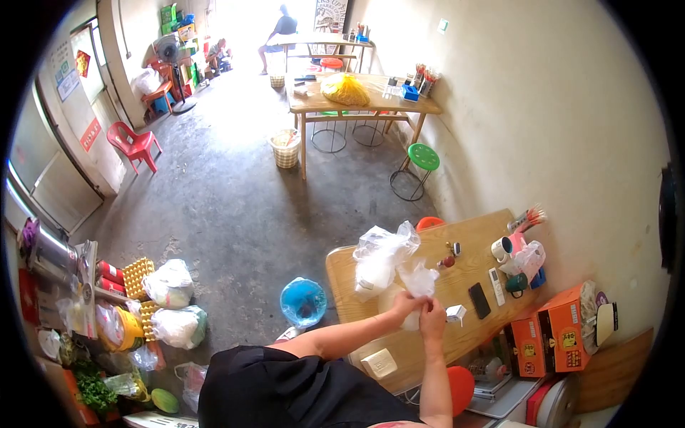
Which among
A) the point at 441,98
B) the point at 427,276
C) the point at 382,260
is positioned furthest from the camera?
the point at 441,98

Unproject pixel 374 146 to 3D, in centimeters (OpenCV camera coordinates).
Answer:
(34.1, -71.4, 211.8)

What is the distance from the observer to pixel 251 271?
1.397 metres

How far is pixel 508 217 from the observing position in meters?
1.023

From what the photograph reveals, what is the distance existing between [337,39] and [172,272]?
296.1 centimetres

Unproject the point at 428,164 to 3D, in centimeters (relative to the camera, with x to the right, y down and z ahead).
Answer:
(68.3, -41.4, 157.8)

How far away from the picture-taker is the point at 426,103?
150.0cm

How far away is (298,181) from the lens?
1.814 m

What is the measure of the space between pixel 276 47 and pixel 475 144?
2.574 meters

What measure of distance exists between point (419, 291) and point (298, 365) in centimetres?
42.0

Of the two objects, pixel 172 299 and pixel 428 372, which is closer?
pixel 428 372

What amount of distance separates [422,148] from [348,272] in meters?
1.266

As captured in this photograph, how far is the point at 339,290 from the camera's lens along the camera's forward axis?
29.91 inches

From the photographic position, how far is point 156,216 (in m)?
1.407

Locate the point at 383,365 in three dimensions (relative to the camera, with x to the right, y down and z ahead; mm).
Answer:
(140, 480, 586)

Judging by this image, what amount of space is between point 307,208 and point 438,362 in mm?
1446

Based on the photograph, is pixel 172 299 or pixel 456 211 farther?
pixel 456 211

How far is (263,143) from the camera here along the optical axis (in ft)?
6.245

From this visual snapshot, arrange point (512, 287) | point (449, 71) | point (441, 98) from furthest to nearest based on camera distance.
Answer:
point (441, 98) > point (449, 71) > point (512, 287)

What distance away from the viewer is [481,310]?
74.9cm

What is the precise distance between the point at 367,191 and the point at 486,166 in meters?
1.000

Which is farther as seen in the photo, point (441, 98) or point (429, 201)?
point (429, 201)

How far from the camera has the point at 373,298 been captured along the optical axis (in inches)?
29.15
